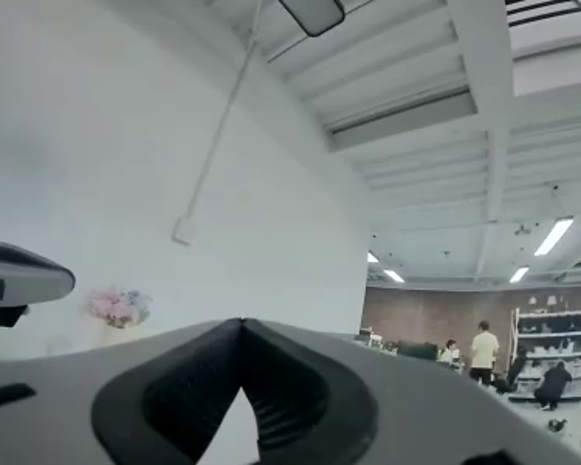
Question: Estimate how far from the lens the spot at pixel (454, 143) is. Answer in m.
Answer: 1.794 metres

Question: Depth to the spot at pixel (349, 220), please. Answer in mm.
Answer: 2142 millimetres

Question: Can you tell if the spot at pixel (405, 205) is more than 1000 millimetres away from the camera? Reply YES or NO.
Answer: YES

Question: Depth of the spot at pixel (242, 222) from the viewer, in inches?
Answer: 44.1 inches

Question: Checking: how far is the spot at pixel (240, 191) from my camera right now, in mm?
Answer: 1121 millimetres

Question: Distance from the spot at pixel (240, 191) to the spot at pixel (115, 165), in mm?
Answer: 595 millimetres

